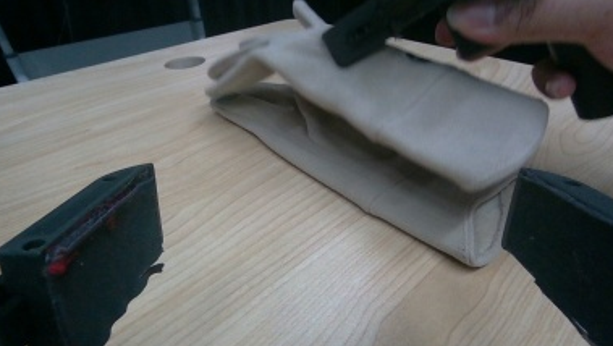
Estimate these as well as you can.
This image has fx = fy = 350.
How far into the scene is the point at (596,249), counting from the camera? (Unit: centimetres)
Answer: Close to 6.8 cm.
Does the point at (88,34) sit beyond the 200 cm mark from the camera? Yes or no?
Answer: No.
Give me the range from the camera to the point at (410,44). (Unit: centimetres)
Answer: The depth is 46.4 cm.
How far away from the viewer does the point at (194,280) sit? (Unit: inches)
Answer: Estimated at 6.3 in.
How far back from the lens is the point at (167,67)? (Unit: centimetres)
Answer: About 42.5 cm from the camera.
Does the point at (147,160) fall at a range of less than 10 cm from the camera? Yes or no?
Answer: No.
